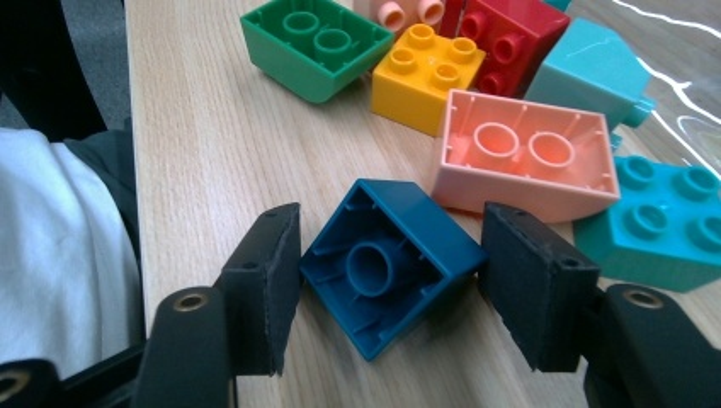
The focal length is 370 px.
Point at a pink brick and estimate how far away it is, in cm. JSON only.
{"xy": [529, 157], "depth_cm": 10.5}
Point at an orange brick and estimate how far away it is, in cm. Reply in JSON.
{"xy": [429, 72], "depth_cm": 12.7}
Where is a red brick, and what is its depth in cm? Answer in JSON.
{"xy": [512, 38], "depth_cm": 12.3}
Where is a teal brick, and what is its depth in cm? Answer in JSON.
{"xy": [669, 226], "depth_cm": 9.5}
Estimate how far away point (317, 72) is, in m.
0.121
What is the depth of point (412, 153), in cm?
13.2
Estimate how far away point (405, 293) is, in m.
0.084
